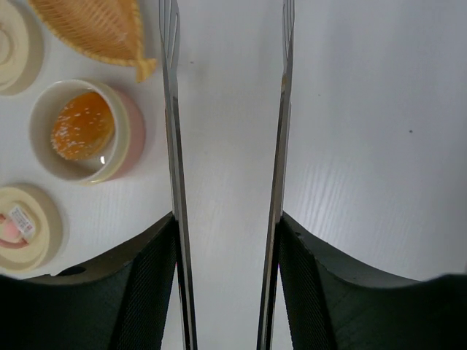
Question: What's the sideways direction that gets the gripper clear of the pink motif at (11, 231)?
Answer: right

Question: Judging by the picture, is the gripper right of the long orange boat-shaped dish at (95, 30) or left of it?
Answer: right

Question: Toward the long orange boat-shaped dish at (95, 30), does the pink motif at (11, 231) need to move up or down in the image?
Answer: up

